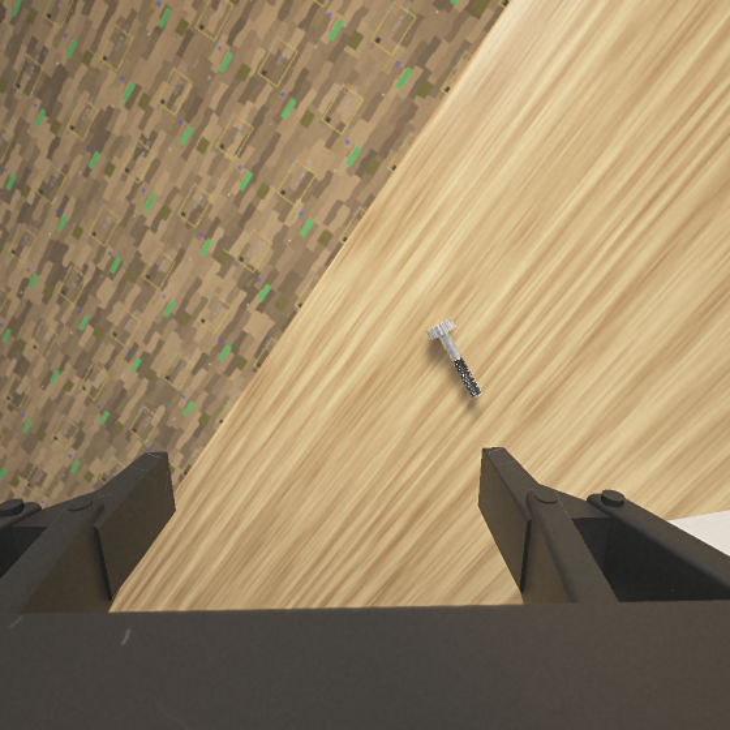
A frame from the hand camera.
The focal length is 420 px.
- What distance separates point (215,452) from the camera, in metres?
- Somewhere near 0.247 metres.
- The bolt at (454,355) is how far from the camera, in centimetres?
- Estimated at 20.2 centimetres.
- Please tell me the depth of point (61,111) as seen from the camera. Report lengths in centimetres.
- It's about 107.8 centimetres away.
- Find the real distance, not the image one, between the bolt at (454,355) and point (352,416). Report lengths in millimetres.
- approx 65 millimetres
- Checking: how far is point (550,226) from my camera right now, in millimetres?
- 196 millimetres or so.
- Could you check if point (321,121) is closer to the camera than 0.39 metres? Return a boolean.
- False
